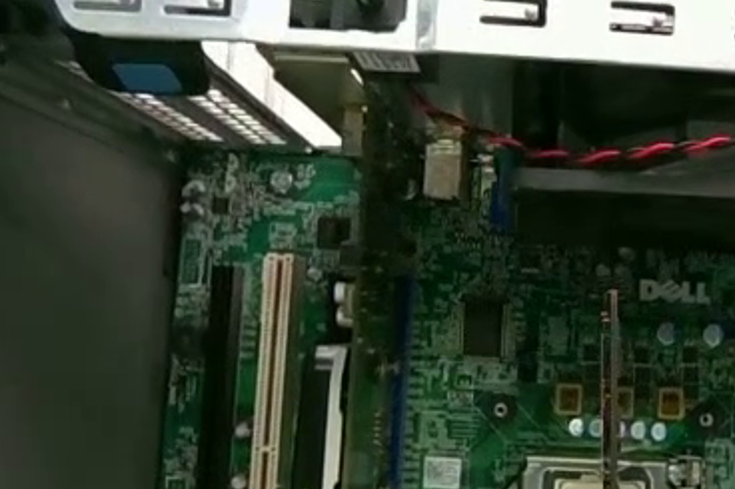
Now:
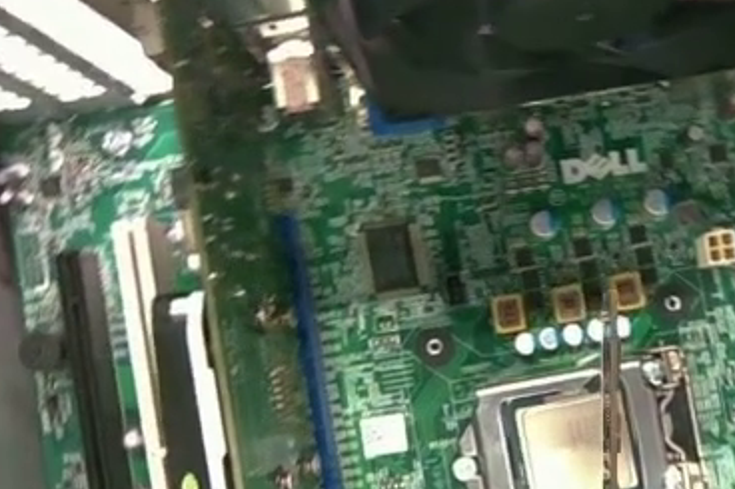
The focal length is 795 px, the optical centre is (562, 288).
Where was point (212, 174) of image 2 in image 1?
[372, 256]
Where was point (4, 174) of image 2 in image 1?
[187, 188]
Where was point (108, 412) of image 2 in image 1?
[228, 404]
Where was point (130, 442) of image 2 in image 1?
[239, 432]
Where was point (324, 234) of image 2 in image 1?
[432, 295]
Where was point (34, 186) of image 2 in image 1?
[207, 202]
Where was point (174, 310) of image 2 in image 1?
[320, 353]
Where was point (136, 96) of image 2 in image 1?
[308, 148]
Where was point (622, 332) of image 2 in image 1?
[657, 435]
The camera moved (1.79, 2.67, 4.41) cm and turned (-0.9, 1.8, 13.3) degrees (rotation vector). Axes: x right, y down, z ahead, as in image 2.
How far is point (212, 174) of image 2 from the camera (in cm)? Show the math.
Same point in image 1: (372, 256)
Lens distortion: small
Corrected for the turn = (372, 256) rotated by (0.9, -1.8, -13.3) degrees = (342, 291)
Shift in x = 342 - 212 = 130 px
Pixels from centre = 342 - 562 = -220 px
Depth = (focal length * move right - pixels from centre * move ahead) / shift = (795 * 1.79 - (-220) * 4.41) / 130 = (1423.05 - (-970.2)) / 130 = 2393.25 / 130 = 18.4 cm
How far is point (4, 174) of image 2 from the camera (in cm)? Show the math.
Same point in image 1: (187, 188)
Lens distortion: too large to triangulate
Estimated depth ≈ 23.6 cm
